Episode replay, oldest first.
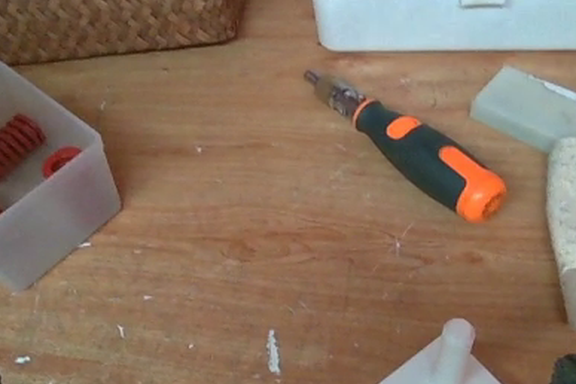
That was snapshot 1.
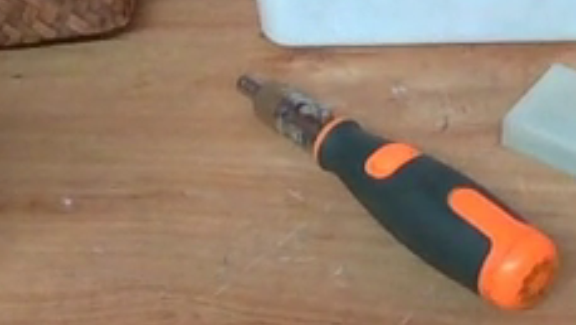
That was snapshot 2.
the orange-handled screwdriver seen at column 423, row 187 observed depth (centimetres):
39
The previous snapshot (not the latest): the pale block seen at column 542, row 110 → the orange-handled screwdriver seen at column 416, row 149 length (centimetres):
10
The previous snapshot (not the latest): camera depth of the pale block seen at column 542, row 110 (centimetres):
40
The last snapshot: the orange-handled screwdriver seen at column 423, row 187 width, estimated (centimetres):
3
